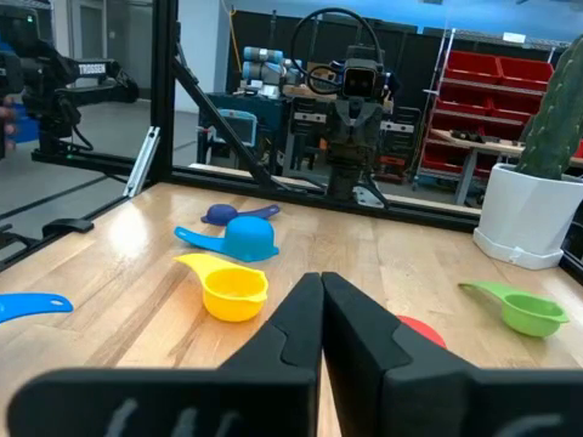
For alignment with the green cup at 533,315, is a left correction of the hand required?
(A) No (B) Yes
(A)
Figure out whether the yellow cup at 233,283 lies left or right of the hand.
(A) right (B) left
(B)
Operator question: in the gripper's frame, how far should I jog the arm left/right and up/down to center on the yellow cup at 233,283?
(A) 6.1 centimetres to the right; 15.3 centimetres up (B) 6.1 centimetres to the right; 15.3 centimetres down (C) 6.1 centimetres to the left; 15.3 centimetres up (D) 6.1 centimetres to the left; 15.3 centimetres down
(D)
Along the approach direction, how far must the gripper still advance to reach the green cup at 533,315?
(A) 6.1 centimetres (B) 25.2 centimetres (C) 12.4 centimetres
(B)
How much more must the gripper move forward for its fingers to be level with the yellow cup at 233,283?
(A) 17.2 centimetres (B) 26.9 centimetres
(B)
